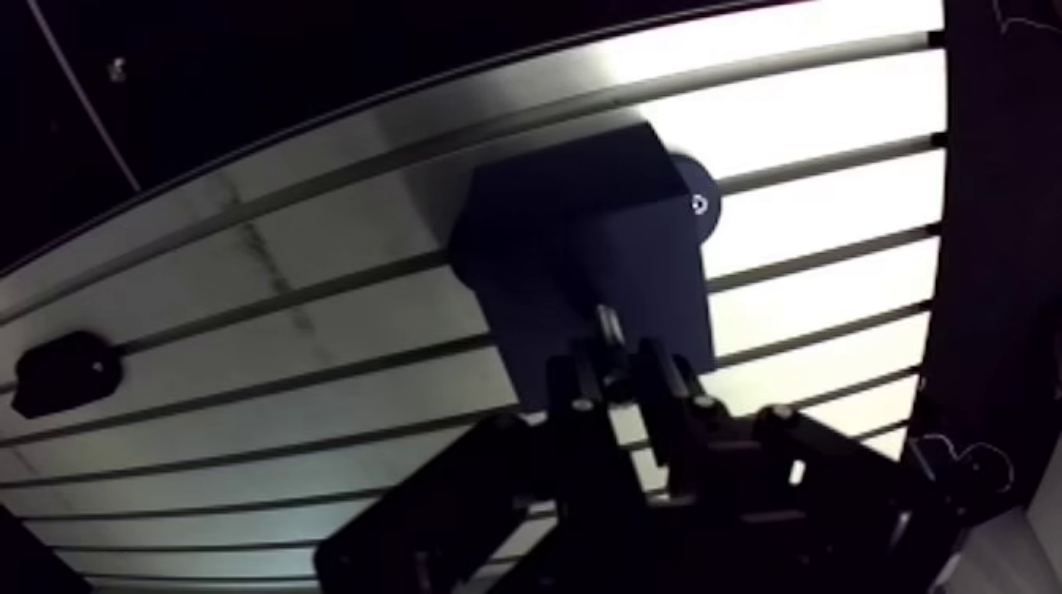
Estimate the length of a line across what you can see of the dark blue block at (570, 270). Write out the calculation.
Physical size ~ 7.6 cm
Endpoints: (472, 293), (705, 239)
Apparent size = sqrt((705 - 472)**2 + (293 - 239)**2) = 239 px
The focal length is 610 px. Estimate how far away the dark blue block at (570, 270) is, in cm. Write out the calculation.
Distance from the camera = focal length * physical size / apparent size = 610 * 7.6 / 239 = 19.4 cm
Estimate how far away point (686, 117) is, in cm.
23.1
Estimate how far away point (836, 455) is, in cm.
11.3
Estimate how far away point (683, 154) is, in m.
0.24
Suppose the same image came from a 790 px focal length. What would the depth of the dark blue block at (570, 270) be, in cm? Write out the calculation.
Distance from the camera = focal length * physical size / apparent size = 790 * 7.6 / 239 = 25.1 cm
